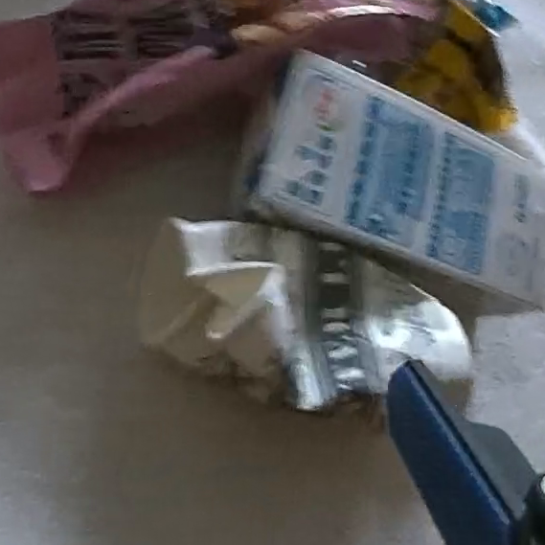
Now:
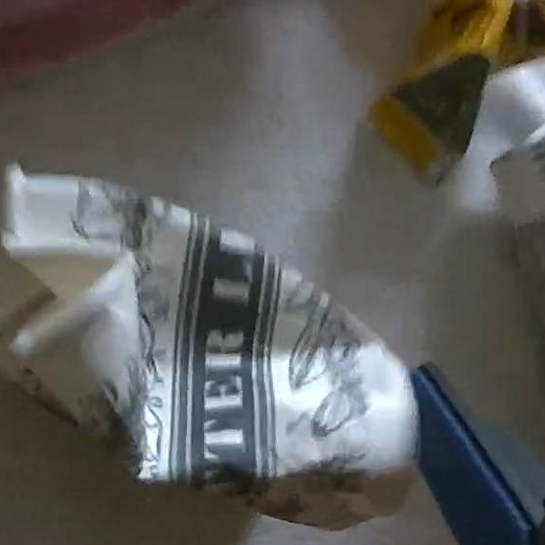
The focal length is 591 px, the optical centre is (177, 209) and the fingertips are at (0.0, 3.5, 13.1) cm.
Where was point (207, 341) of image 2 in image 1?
[322, 315]
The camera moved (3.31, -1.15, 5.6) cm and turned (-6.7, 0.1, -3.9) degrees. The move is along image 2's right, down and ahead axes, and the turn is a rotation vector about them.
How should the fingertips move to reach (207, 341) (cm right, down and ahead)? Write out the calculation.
In image 1: (322, 315)
Lens distortion: small
Without the rotation = (322, 315) rotated by (6.7, -0.1, 3.9) degrees = (314, 254)
Disparity in x = 314 − 207 = 107 px
Pixels from centre = 314 − 177 = 137 px
Depth = (focal length × move right − pixels from centre × move ahead) ÷ disparity = (591 × 3.31 − 137 × 5.6) ÷ 107 = (1956.21 − 767.2) ÷ 107 = 1189.01 ÷ 107 = 11.1 cm
Right of the camera = (x − centre x) × depth ÷ focal length = (207 − 177) × 11.1 ÷ 591 = 0.6 cm
Down from the camera = (y − centre y) × depth ÷ focal length = (341 − 209) × 11.1 ÷ 591 = 2.5 cm
Offset = (right, down, depth) − fingertips = (0.6, 2.5, 11.1) − (0.0, 3.5, 13.1) = (0.6, -1.0, -2.0) cm
Between the fingers? maybe
